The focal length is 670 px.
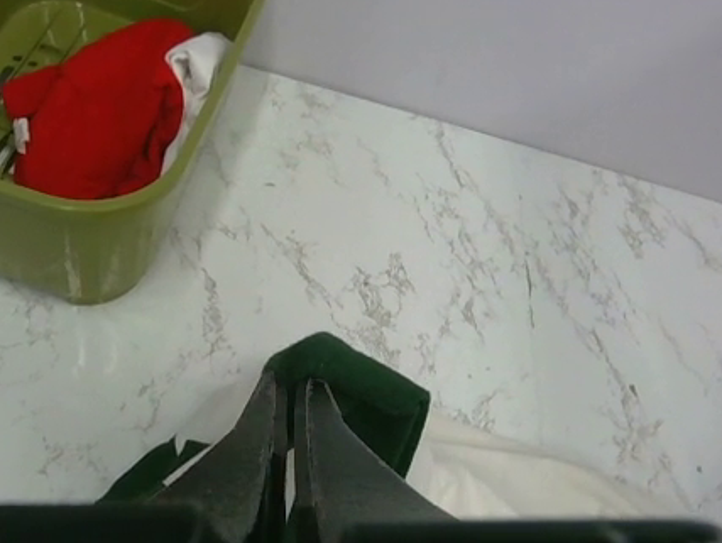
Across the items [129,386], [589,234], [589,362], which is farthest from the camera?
[589,234]

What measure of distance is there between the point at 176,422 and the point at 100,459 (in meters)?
0.066

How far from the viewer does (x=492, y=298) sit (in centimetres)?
70.9

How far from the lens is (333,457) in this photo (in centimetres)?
9.4

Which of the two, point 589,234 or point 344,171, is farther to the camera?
point 589,234

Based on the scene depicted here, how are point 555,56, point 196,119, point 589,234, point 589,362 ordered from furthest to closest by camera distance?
point 589,234, point 555,56, point 589,362, point 196,119

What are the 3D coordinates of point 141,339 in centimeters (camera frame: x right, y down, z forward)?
(-19.1, 5.9, 55.8)

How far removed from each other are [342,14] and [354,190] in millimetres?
190

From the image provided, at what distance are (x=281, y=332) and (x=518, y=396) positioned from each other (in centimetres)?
23.8

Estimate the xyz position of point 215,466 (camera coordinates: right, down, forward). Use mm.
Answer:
(-20, 27, 90)

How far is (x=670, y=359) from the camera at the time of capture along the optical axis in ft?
2.435

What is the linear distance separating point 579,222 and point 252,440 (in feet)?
2.531

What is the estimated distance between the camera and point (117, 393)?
525 mm

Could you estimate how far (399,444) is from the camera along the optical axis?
6.02 inches

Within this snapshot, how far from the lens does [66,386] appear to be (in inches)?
20.24

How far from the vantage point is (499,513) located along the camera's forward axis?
0.572 metres

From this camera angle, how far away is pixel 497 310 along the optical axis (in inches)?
27.67

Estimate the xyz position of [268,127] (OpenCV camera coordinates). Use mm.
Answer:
(-105, -160, 742)

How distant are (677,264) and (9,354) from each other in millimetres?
742

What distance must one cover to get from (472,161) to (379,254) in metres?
0.204

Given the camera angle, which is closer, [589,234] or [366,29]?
[366,29]

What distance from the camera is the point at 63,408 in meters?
0.504

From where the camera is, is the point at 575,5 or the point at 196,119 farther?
the point at 575,5
